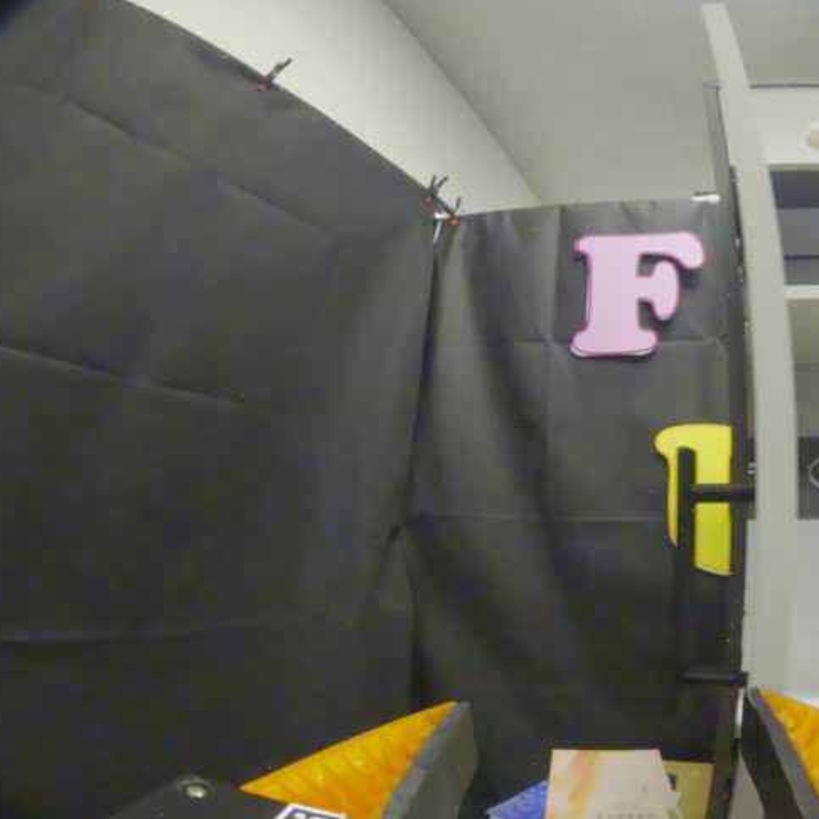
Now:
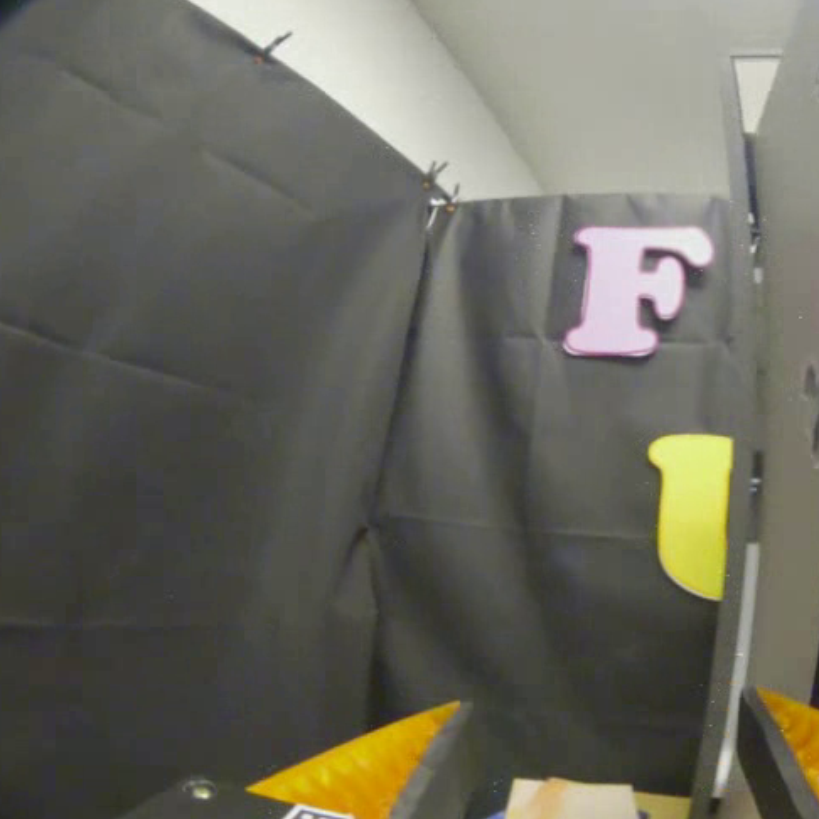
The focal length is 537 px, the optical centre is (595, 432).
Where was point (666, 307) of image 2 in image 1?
[664, 308]
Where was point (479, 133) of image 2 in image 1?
[475, 148]
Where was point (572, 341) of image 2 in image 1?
[578, 343]
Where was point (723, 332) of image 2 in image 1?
[717, 329]
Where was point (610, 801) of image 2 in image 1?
[642, 764]
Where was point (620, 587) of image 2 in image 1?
[636, 567]
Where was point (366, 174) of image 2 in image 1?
[372, 192]
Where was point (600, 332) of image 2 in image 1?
[604, 334]
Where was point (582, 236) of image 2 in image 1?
[581, 245]
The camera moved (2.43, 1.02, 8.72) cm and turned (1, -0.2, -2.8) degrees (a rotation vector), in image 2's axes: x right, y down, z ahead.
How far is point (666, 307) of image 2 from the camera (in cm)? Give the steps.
In image 1: (664, 308)
Lens distortion: too large to triangulate
Depth by eye: about 108.0 cm
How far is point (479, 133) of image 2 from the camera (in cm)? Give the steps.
In image 1: (475, 148)
Lens distortion: too large to triangulate
Depth by eye: about 216.6 cm
